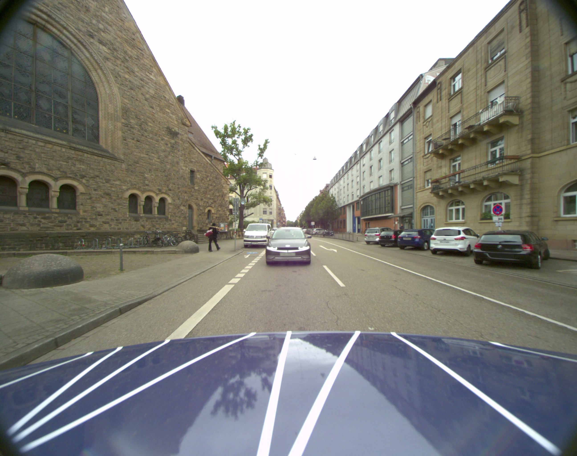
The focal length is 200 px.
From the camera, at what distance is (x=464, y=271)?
833cm

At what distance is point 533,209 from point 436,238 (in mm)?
6233

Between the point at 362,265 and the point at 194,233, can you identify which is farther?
the point at 194,233

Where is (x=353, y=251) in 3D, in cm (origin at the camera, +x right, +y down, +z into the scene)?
(469, 154, 1491)

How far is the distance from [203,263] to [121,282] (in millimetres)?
3718

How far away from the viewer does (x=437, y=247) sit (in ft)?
37.0

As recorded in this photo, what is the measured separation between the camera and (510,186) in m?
12.9

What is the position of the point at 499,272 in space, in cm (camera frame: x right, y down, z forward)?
(804, 162, 776)

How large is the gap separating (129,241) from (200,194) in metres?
8.28

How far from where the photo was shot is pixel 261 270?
806cm

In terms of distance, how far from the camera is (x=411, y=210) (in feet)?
81.3

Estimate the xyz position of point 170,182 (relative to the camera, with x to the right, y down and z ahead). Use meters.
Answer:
(-9.72, -3.88, 16.54)

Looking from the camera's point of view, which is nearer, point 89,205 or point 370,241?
point 89,205

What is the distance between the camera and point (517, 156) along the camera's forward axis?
40.8 feet

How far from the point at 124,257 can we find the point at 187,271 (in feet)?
16.5

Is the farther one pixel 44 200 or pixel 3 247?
pixel 44 200

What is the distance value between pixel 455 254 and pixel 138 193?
2124 cm

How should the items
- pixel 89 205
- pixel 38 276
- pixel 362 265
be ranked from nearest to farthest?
pixel 38 276 → pixel 362 265 → pixel 89 205

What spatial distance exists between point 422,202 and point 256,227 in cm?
1818

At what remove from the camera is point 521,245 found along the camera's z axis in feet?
24.2

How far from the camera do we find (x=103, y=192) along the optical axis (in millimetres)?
12580

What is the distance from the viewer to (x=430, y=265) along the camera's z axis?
9555mm

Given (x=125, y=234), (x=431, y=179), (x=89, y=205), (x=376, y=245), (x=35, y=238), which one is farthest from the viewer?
(x=431, y=179)
